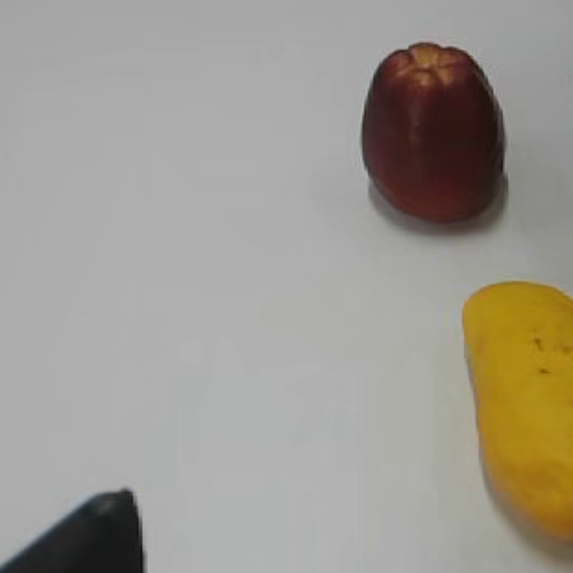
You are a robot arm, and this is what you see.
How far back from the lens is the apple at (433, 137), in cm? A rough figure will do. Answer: around 45 centimeters
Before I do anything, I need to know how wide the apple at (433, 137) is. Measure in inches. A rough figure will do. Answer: around 3 inches
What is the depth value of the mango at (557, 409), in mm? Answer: around 340 millimeters
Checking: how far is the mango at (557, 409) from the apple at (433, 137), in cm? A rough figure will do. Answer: around 17 centimeters
